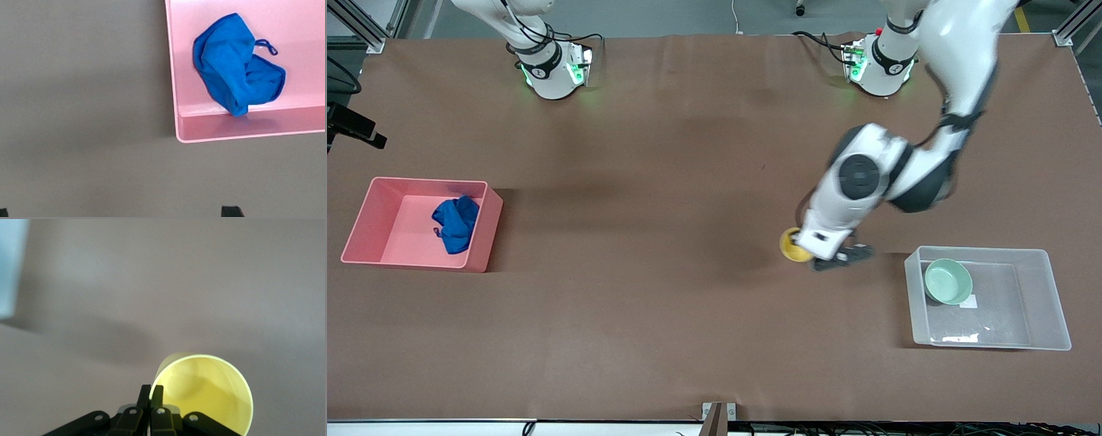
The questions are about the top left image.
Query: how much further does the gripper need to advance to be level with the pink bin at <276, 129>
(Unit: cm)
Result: 38.4
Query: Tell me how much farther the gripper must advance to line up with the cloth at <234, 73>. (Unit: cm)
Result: 39.3
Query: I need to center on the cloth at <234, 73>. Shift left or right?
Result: right
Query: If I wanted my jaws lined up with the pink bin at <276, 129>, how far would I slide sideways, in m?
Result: right 0.227
